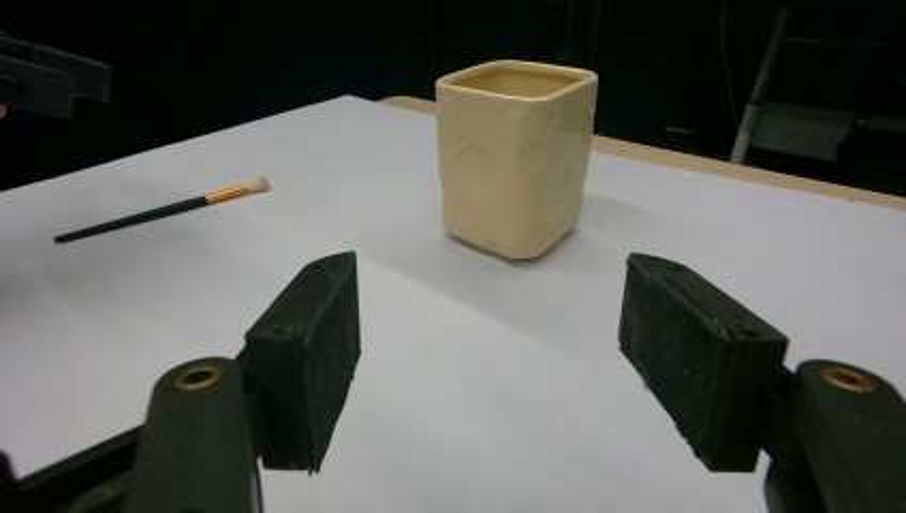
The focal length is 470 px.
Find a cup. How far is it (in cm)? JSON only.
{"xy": [513, 103], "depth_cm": 24.7}
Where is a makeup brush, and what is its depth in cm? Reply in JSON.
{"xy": [255, 187], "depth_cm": 41.5}
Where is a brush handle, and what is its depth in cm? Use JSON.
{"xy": [193, 204], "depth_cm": 39.3}
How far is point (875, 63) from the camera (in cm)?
135.9
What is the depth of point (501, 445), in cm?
19.8
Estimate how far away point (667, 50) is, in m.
1.73
